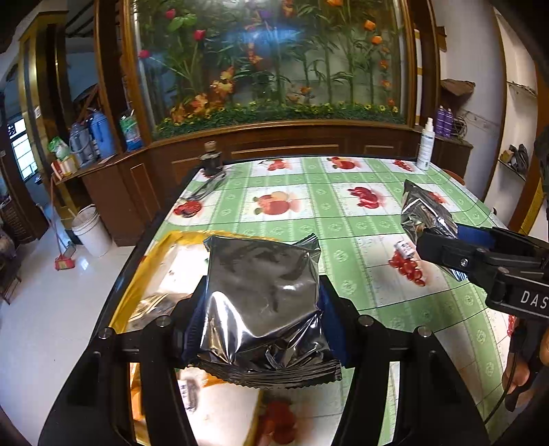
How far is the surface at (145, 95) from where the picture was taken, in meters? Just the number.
1.022
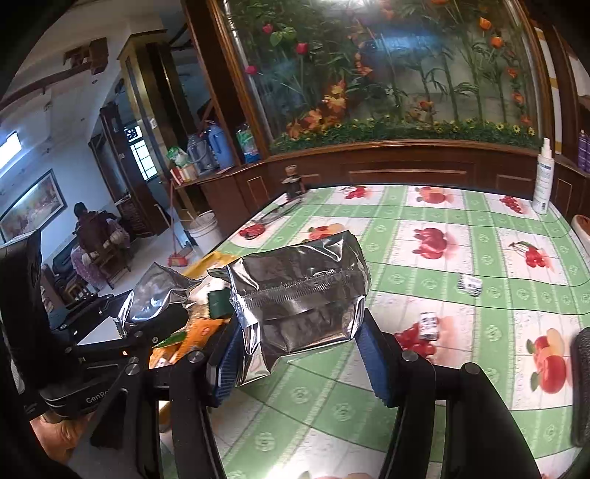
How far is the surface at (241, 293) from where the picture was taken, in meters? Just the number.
0.104
